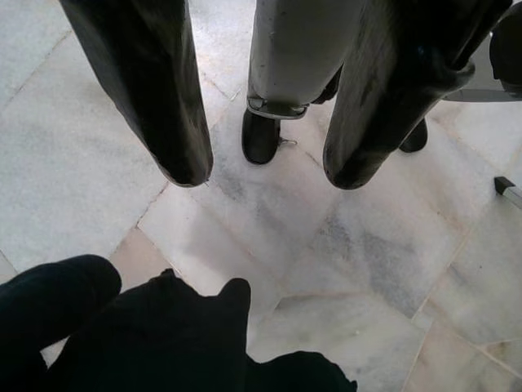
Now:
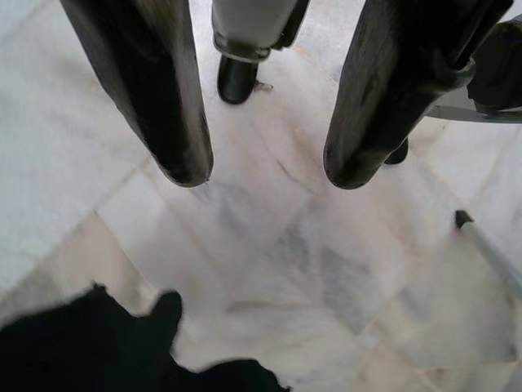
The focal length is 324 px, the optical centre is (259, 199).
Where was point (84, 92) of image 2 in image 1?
[111, 112]
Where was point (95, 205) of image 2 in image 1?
[135, 219]
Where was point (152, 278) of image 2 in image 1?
[200, 284]
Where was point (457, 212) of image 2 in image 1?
[495, 179]
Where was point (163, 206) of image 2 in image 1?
[201, 211]
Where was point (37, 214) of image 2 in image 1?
[81, 235]
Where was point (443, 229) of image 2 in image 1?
[483, 197]
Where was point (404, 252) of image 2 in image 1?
[447, 227]
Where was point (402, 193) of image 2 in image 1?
[435, 167]
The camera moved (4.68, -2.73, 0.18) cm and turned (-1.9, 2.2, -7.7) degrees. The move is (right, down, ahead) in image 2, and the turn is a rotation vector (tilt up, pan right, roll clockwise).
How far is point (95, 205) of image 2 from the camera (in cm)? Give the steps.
In image 1: (135, 219)
Lens distortion: small
Corrected for the turn = (135, 219) rotated by (1.9, -2.2, 7.7) degrees = (120, 191)
Disparity in x = 120 - 95 = 25 px
Pixels from centre = 120 - 259 = -139 px
Depth = (focal length * move right - pixels from centre * move ahead) / disparity = (324 * 4.68 - (-139) * 0.18) / 25 = (1516.32 - (-25.02)) / 25 = 1541.34 / 25 = 61.7 cm
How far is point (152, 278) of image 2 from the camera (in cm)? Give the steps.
In image 1: (200, 284)
Lens distortion: small
Corrected for the turn = (200, 284) rotated by (1.9, -2.2, 7.7) degrees = (177, 264)
Disparity in x = 177 - 152 = 25 px
Pixels from centre = 177 - 259 = -82 px
Depth = (focal length * move right - pixels from centre * move ahead) / disparity = (324 * 4.68 - (-82) * 0.18) / 25 = (1516.32 - (-14.76)) / 25 = 1531.08 / 25 = 61.2 cm
